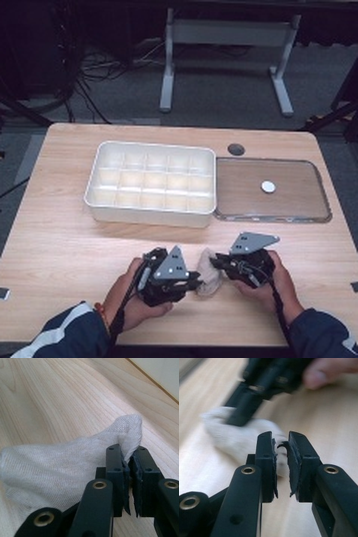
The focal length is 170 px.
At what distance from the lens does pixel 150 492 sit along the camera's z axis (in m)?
0.069

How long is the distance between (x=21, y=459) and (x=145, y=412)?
11.3 cm

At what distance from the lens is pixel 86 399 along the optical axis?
0.554ft

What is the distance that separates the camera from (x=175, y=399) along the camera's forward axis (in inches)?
6.16

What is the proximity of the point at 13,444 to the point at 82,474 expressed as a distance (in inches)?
3.27

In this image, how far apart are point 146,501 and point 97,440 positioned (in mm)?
44

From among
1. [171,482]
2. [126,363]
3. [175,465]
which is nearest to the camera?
[171,482]

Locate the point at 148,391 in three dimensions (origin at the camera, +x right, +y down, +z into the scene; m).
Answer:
(0.062, -0.059, 0.167)

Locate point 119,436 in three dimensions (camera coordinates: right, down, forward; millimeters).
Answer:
(17, -6, 95)

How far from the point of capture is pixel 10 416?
167mm

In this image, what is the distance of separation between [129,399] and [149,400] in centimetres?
2.0

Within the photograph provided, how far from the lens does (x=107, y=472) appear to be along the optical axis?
0.231 feet

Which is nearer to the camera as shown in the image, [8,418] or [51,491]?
[51,491]

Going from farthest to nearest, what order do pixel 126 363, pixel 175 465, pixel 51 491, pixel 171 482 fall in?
1. pixel 126 363
2. pixel 175 465
3. pixel 51 491
4. pixel 171 482

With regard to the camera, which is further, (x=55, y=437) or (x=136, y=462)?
(x=55, y=437)

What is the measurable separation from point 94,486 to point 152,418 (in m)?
0.109

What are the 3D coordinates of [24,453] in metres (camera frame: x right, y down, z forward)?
(-0.036, 0.003, 0.100)

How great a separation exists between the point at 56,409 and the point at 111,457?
0.337 feet

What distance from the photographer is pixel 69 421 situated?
0.512 ft

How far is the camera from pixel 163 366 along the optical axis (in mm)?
146

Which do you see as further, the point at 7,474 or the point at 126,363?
the point at 126,363

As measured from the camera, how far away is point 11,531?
113 millimetres

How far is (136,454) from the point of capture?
0.279ft
